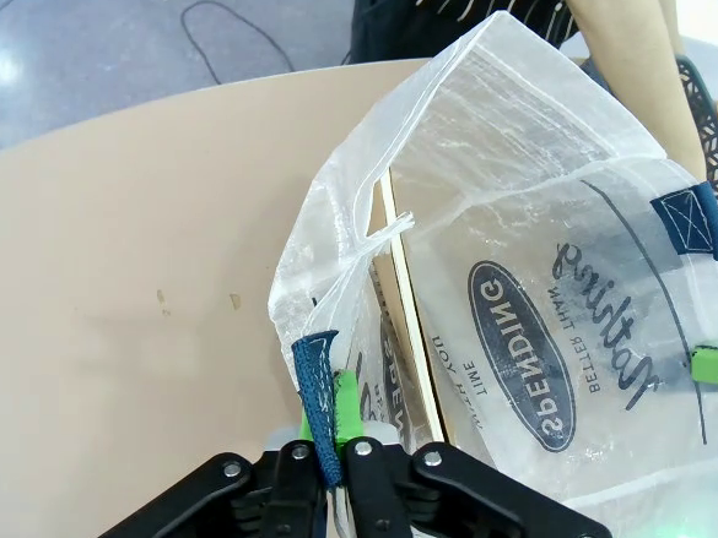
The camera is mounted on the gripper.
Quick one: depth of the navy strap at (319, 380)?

Around 12.0 cm

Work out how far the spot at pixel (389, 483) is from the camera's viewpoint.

Around 9.4 cm

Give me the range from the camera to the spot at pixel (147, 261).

Around 32.3 cm

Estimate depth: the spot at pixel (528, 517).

Around 8.1 cm

